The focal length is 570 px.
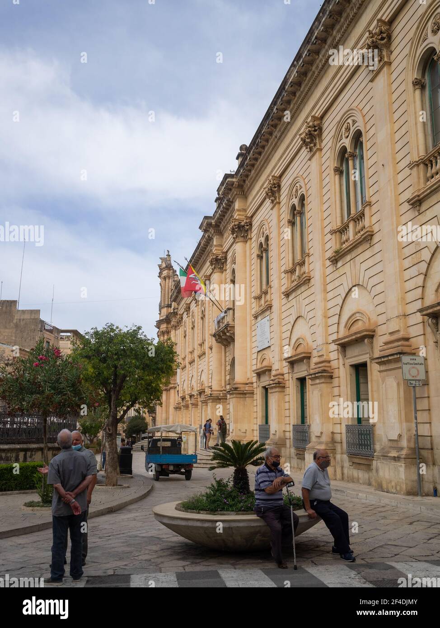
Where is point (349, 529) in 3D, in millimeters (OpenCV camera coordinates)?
(2105, 3496, 9195)

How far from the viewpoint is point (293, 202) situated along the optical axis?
897 inches

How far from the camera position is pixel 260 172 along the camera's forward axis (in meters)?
28.0

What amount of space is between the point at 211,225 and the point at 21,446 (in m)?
22.0

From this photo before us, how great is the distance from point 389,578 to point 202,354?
37411 mm

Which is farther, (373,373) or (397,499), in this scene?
(373,373)

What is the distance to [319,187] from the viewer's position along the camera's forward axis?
19672mm

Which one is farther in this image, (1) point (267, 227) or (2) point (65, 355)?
(1) point (267, 227)

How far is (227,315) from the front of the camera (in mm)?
31875

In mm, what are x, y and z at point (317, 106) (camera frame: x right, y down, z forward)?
(3472, -7387, 20234)

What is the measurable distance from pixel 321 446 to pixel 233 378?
1664cm

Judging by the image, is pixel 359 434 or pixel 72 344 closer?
pixel 359 434

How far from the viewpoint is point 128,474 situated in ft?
72.4

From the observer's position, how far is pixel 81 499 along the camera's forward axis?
6.93 meters

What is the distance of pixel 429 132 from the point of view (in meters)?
13.2

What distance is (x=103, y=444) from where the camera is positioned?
2897 cm

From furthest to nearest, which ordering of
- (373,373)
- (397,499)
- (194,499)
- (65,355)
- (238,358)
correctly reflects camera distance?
(238,358)
(65,355)
(373,373)
(397,499)
(194,499)

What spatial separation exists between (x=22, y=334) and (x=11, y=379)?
132 feet

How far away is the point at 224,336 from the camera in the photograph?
3272 cm

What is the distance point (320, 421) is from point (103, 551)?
35.9ft

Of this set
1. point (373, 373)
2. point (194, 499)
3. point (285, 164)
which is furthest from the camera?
point (285, 164)

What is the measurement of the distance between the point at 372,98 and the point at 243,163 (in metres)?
13.6
